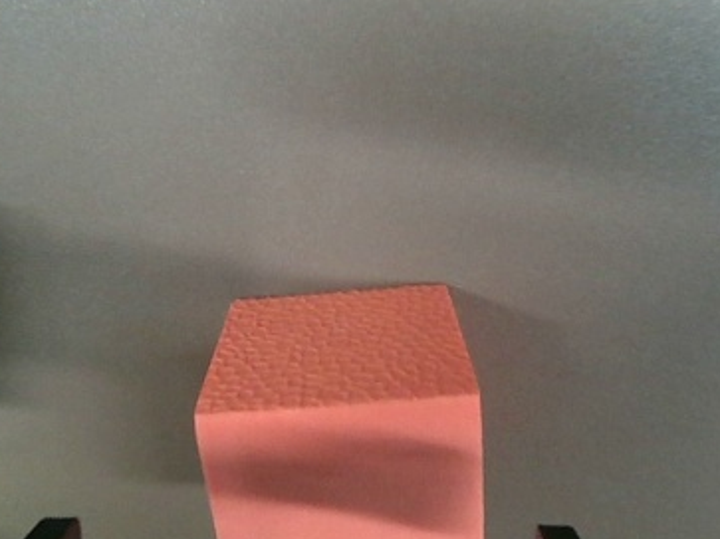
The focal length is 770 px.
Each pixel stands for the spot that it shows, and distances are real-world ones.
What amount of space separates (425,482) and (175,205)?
9.8cm

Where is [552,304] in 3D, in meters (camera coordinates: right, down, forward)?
(0.054, 0.010, 0.216)

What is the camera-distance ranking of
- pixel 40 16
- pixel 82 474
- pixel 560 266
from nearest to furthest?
pixel 40 16 < pixel 560 266 < pixel 82 474

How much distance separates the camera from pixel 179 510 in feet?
0.79

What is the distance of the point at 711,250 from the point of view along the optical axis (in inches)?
8.31

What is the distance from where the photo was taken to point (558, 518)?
0.24m

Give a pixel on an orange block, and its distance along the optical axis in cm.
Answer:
[342,462], 16.4 cm

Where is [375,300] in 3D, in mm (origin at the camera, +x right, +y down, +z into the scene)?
(4, 8, 206)

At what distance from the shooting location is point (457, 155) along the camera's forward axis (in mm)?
202

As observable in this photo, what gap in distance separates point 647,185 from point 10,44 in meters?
0.17

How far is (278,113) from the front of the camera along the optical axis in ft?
0.65

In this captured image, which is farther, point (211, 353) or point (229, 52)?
point (211, 353)

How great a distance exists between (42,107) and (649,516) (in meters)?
0.21

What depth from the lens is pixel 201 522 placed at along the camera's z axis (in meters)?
0.24

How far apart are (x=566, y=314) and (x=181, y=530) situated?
13.7 cm

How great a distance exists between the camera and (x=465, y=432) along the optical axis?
0.532 feet

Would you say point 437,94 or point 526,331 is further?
point 526,331

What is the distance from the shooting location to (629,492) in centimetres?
23.9
